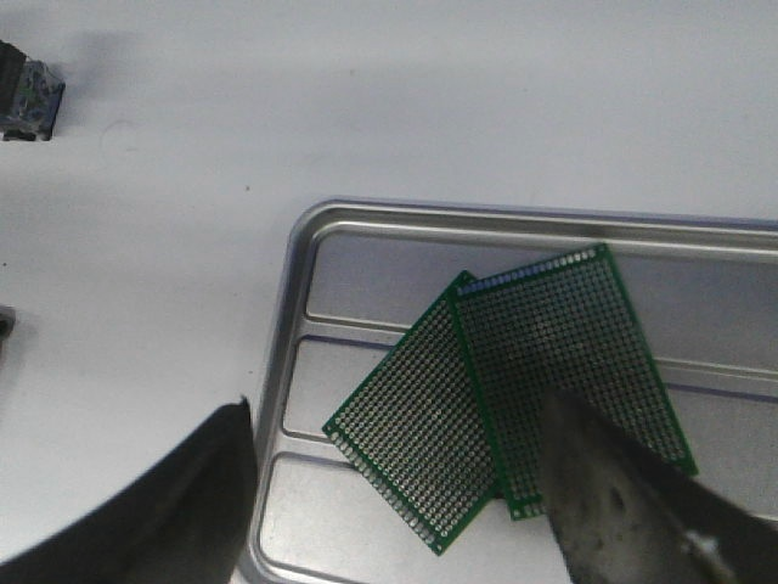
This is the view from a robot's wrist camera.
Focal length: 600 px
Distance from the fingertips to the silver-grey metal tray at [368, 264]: 0.128m.
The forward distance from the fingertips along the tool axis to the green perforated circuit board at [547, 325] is 0.098m.
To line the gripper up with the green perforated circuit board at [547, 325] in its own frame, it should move 0.054m to the right and 0.020m down.
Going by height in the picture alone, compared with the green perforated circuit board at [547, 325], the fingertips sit lower.
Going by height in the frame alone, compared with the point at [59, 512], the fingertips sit higher.
